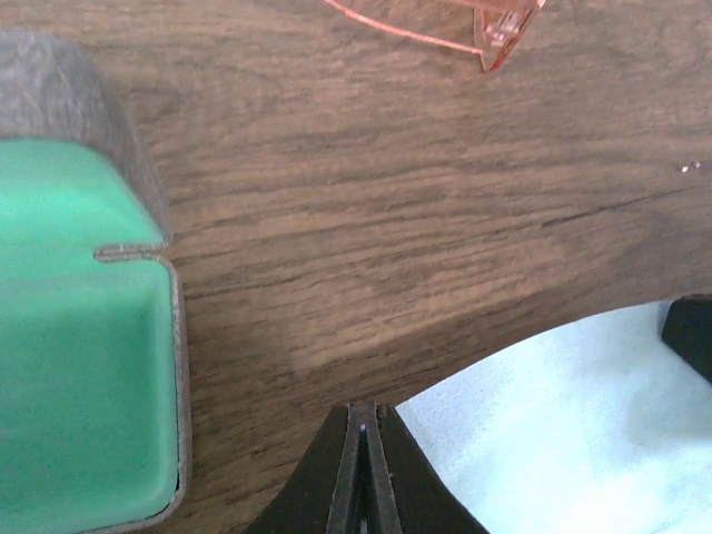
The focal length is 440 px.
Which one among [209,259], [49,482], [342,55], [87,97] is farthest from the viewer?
[342,55]

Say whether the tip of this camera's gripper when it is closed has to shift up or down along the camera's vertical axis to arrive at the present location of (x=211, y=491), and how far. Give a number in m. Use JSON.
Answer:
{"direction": "down", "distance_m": 0.025}

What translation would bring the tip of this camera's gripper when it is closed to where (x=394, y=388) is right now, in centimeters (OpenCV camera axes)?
(1.0, 0.2, 4.0)

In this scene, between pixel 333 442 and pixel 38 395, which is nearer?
pixel 333 442

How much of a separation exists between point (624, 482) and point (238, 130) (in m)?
0.167

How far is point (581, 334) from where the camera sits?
13.3 cm

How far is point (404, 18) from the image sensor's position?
0.611ft

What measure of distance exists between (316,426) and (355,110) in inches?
4.48

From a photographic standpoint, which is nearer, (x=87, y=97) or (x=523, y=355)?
(x=87, y=97)

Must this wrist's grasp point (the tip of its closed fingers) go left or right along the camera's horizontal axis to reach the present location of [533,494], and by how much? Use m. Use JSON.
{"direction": "right", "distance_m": 0.048}

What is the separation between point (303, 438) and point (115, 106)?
0.097 meters

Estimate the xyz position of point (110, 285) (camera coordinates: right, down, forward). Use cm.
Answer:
(-6.8, 0.4, 11.8)

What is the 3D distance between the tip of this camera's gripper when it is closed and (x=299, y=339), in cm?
4.6

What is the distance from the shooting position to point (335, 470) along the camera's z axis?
65 millimetres

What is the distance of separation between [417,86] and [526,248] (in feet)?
0.256

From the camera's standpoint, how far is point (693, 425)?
0.134 m

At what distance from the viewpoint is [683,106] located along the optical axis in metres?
0.204

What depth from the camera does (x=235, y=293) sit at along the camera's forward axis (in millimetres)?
135

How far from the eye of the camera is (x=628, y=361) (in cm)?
13.6

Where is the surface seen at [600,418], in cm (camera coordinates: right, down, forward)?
(7.2, 4.5, 13.0)

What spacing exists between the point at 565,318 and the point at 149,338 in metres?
0.137

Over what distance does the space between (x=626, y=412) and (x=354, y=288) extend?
9.2 centimetres

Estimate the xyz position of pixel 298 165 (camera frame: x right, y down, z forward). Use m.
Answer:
(-0.022, -0.037, 0.154)

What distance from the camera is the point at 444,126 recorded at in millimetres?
172

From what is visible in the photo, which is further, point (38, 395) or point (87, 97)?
point (38, 395)

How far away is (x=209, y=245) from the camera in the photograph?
0.138 meters

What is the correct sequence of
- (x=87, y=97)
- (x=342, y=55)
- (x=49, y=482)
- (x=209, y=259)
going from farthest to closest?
(x=342, y=55) > (x=209, y=259) > (x=49, y=482) > (x=87, y=97)
